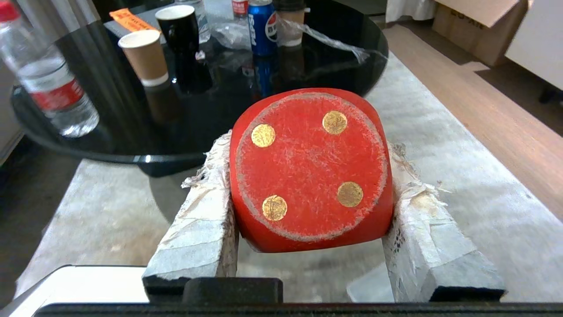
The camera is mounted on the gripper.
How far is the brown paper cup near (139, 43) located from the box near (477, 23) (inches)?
about 65.1 inches
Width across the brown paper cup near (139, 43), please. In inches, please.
about 2.7 inches
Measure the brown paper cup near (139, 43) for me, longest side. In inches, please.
about 4.5 inches
